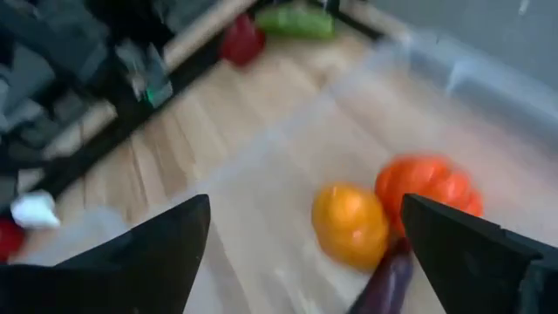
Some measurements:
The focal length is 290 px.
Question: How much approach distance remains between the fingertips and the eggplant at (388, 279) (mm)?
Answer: 88 mm.

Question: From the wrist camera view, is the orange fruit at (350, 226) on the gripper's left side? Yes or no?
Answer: No.

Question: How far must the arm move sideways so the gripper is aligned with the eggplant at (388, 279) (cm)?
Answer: 7.5 cm right.

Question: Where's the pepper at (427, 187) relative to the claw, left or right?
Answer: Right.

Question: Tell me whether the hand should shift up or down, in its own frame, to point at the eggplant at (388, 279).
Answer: Down.

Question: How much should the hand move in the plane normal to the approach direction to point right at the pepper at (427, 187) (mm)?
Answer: 95 mm right; 38 mm down.

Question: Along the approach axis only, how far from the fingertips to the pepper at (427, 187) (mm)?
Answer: 93 mm.

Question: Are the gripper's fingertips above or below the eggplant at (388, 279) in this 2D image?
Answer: Above.

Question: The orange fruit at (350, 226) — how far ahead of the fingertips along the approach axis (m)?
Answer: 0.093 m.

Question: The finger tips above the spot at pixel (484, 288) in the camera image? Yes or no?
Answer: Yes.

